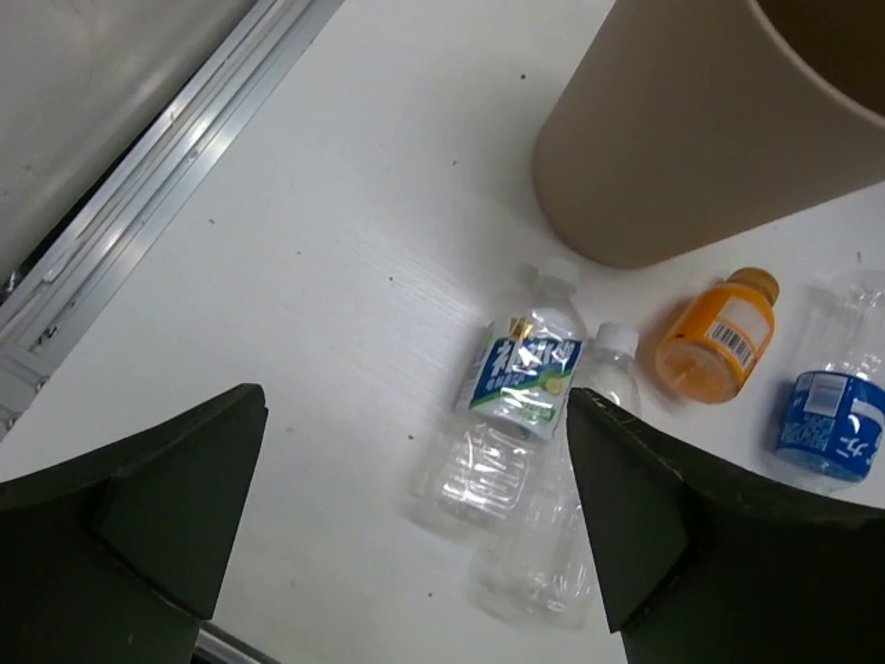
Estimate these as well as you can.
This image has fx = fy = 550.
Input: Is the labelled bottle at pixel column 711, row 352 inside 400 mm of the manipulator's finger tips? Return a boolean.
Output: true
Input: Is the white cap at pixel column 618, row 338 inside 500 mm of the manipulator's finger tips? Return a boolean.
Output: true
